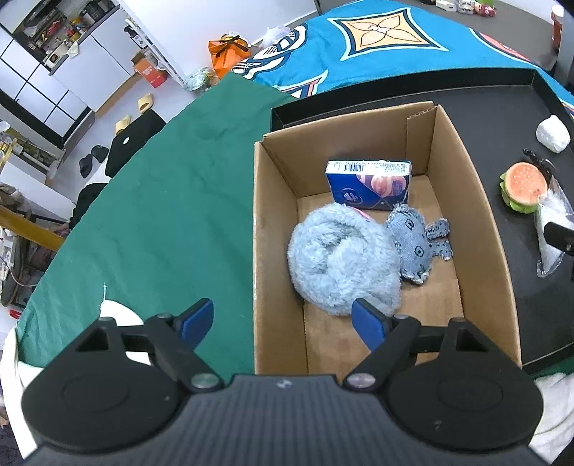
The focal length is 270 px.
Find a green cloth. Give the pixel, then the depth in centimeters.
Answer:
[161, 214], 37.9 centimeters

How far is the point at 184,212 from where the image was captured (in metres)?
0.362

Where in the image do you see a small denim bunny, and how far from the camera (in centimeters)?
(416, 243), 19.6 centimeters

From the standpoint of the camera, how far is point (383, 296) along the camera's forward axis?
177 millimetres

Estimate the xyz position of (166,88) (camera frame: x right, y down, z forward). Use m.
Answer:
(-0.801, -1.041, 1.511)

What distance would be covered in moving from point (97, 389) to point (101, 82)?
273.4 centimetres

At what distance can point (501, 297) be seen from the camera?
114mm

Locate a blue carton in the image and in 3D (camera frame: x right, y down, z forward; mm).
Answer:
(370, 182), at (73, -47, 211)

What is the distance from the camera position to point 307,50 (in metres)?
0.396

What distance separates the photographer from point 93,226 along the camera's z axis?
17.79 inches

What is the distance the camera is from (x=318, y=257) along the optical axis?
0.608ft

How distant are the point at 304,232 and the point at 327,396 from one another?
0.152 meters

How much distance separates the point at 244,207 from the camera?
324 millimetres

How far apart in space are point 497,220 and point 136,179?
0.552m

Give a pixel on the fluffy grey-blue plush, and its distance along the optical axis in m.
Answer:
(341, 257), 0.177 m

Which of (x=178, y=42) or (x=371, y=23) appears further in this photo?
(x=178, y=42)

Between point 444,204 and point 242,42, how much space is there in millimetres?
1267

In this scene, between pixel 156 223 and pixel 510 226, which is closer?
pixel 510 226

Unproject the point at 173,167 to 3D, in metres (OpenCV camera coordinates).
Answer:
(-0.182, -0.118, 0.409)

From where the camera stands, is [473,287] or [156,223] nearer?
[473,287]

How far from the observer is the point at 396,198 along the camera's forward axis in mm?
215

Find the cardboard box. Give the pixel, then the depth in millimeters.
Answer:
(276, 250), 198 millimeters
